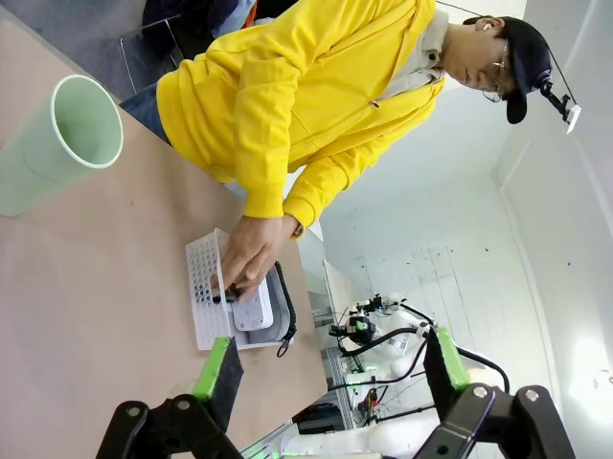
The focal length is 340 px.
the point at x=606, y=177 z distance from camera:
166 cm
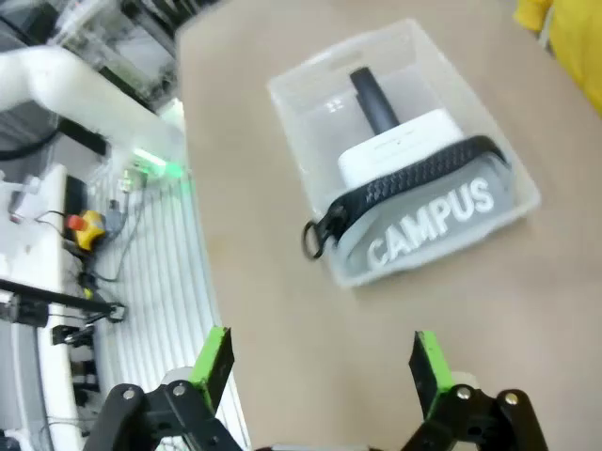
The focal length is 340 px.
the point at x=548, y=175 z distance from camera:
29 cm
